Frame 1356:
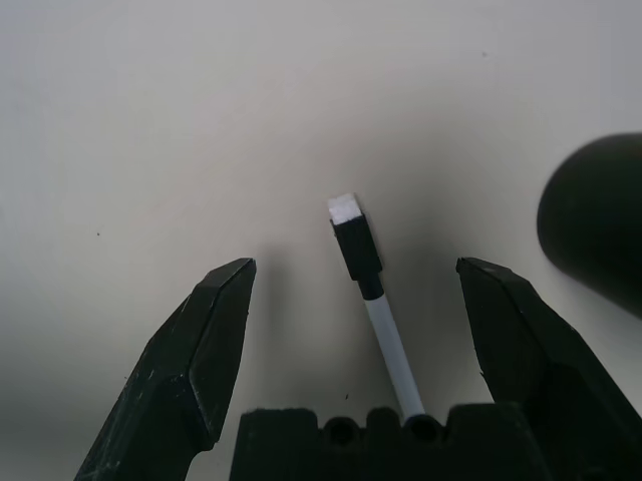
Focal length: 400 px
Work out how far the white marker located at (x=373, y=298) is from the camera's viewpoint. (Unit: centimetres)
15.6 centimetres
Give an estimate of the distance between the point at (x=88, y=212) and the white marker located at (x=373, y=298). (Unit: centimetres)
11.0 centimetres
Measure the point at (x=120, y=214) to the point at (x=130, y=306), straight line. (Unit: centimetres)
3.6 centimetres
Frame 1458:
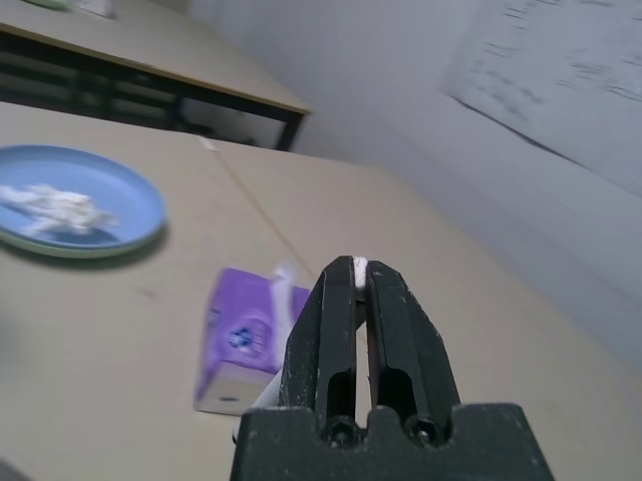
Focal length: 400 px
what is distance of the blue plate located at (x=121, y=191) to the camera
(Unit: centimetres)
50.9 centimetres
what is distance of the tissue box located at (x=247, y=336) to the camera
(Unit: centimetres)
32.7 centimetres
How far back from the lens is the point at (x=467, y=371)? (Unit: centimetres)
54.9 centimetres
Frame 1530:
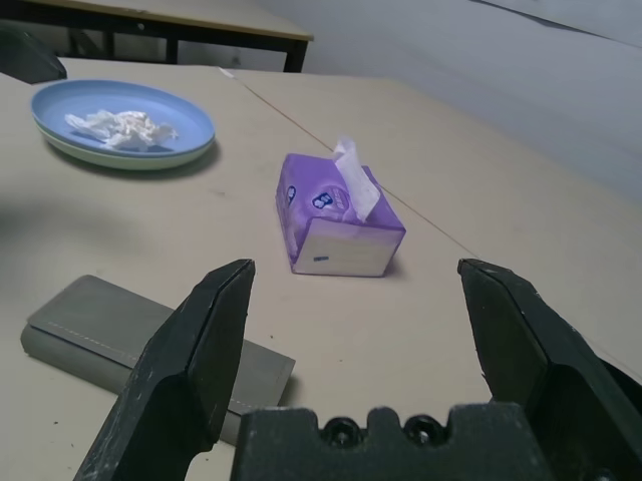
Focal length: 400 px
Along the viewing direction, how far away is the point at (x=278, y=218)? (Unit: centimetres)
42.4 centimetres
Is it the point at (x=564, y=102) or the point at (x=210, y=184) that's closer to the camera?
The point at (x=210, y=184)
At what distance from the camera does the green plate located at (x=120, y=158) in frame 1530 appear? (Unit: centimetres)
38.8 centimetres
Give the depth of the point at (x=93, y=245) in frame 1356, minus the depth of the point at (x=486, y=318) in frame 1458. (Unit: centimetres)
-57.1 centimetres
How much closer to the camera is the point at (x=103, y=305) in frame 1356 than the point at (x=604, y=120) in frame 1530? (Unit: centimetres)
107.7 centimetres
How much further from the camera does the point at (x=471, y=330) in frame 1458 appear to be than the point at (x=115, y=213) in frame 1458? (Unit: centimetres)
18.2 centimetres
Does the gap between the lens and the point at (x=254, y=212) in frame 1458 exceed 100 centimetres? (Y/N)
N
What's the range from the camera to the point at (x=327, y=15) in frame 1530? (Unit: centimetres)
192.9 centimetres
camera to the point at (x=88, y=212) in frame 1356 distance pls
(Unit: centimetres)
14.0 centimetres
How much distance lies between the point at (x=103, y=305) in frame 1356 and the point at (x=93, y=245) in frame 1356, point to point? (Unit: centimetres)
2.4 centimetres
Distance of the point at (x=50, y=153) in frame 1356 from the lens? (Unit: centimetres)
13.4 centimetres
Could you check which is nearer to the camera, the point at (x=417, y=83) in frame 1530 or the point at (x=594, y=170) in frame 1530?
The point at (x=594, y=170) in frame 1530
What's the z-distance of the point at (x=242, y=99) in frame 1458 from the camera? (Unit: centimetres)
132.0 centimetres
